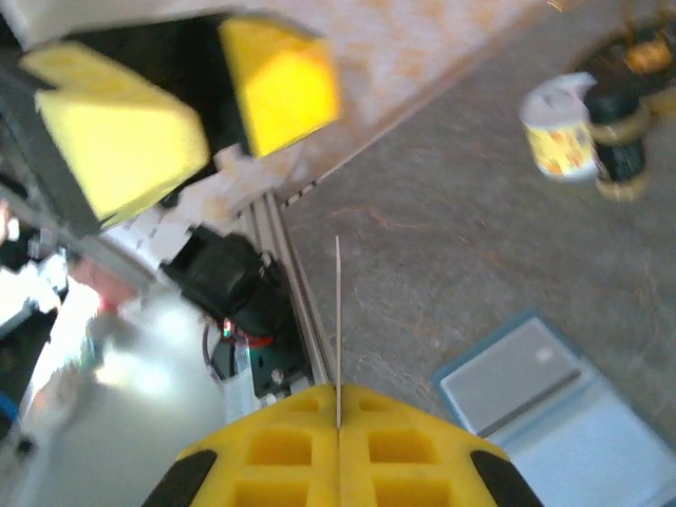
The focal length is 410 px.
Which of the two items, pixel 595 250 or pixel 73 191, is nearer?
pixel 73 191

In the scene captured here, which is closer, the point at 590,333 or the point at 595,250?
the point at 590,333

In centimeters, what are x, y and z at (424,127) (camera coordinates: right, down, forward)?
(12.0, -18.1, 60.7)

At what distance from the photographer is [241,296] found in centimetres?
43.1

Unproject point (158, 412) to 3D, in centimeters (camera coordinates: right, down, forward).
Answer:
(-23.5, 20.9, 52.6)

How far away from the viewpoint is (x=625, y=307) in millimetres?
303

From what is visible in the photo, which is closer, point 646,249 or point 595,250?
point 646,249

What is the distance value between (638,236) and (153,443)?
553 mm

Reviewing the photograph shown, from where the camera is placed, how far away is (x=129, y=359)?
0.649m

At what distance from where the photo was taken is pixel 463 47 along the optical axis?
27.65 inches

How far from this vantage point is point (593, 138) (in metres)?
0.334

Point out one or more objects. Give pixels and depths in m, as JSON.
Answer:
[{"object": "card holder", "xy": [549, 392], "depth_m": 0.287}]

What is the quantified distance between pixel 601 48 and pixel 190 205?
0.642m

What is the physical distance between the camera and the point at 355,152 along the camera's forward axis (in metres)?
0.687

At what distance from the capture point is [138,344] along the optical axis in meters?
0.662

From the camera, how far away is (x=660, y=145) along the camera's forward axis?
371mm

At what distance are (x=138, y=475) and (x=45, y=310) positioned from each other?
31.24 inches

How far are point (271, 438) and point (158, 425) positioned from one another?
0.523 meters
